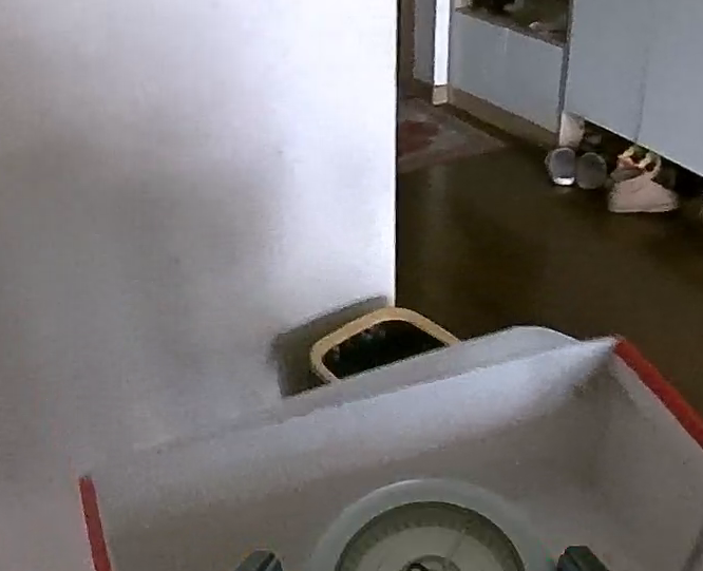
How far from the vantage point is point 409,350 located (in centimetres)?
131.8

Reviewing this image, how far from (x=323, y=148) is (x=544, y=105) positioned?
1567mm

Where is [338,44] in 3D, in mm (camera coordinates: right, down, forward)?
(-23, -354, 1124)

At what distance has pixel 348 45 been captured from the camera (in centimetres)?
113.7

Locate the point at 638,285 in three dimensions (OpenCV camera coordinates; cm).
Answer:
(73.3, -1.0, 193.7)

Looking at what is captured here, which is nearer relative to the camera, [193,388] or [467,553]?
[467,553]

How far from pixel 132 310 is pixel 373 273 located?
17.08 inches

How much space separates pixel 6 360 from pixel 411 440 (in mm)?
884

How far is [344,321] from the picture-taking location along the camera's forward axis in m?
1.400

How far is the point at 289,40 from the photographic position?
3.555 feet

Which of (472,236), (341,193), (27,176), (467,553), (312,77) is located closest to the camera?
(467,553)

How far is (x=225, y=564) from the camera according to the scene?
1.193 ft

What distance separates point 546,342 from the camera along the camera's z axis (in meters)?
0.545

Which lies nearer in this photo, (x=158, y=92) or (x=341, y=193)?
(x=158, y=92)

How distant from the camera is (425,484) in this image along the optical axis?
127 mm

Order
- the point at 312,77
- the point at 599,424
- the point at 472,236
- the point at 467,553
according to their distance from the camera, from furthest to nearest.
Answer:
the point at 472,236, the point at 312,77, the point at 599,424, the point at 467,553

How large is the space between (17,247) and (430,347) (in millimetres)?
662

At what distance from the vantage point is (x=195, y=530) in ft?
1.135

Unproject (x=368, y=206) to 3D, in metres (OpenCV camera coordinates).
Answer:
(0.028, -0.131, 1.305)

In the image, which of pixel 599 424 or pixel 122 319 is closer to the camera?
pixel 599 424

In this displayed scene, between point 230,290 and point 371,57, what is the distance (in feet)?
1.383

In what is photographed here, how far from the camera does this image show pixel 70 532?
16.32 inches

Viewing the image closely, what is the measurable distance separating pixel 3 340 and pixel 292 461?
85.4 cm
